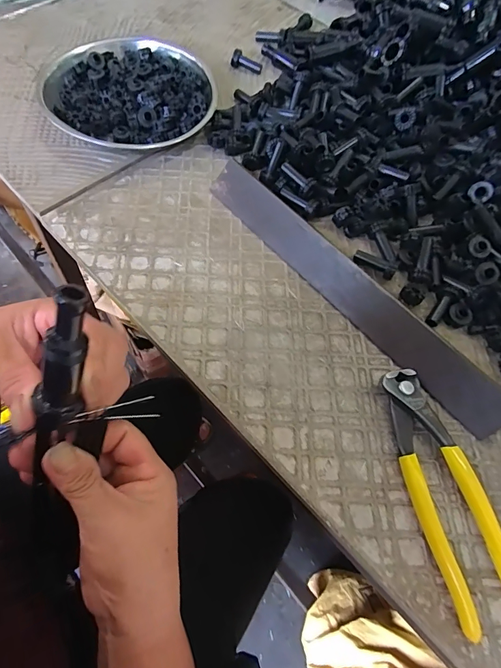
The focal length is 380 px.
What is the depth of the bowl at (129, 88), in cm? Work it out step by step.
Edges: (40, 95), (217, 95)
True size ≈ 19.4 cm
Apparent size = 217 - 40 = 177 px
Distance = focal length × true size / apparent size = 380 × 19.4 / 177 = 41.6 cm
